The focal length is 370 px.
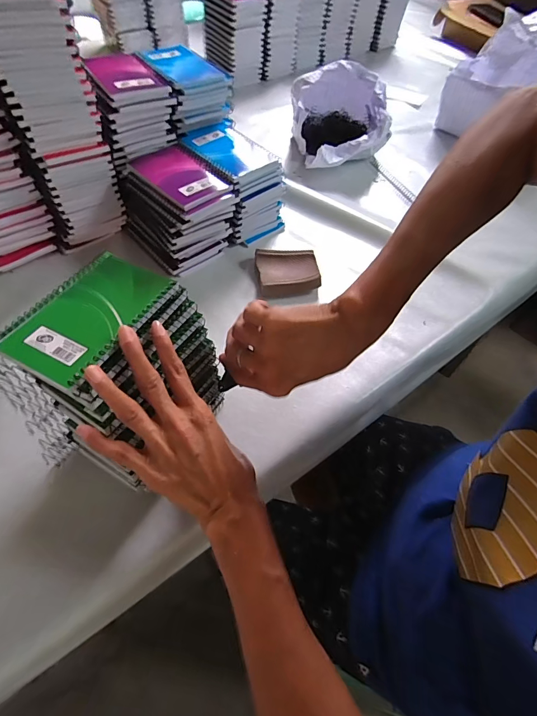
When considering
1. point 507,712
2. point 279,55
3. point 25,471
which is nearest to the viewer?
point 507,712

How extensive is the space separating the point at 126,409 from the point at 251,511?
124mm

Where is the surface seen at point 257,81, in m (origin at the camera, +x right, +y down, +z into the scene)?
(-0.030, -0.713, 0.958)

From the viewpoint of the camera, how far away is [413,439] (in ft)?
1.90

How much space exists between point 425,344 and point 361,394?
0.421ft

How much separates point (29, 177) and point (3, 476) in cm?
36.9

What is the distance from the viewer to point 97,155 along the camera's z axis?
48.7 cm

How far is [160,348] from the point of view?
0.31 meters

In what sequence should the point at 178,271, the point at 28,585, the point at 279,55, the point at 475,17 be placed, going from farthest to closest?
the point at 475,17, the point at 279,55, the point at 178,271, the point at 28,585

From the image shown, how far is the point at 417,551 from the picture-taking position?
38.2 cm

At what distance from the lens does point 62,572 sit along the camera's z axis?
1.046 ft

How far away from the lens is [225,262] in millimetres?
572

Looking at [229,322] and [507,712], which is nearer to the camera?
[507,712]

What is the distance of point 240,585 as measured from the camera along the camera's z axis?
0.845 feet

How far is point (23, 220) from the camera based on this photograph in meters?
0.51

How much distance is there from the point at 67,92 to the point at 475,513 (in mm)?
594

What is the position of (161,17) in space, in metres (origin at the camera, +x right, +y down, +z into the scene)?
(-0.280, -0.890, 0.969)

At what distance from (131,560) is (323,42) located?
1.27m

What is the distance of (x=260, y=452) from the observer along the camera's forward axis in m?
0.40

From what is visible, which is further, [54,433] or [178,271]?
[178,271]

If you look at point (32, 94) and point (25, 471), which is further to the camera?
point (32, 94)

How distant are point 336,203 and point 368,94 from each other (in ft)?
0.98

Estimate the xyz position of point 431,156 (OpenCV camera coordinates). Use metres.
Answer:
(0.348, -0.429, 0.792)
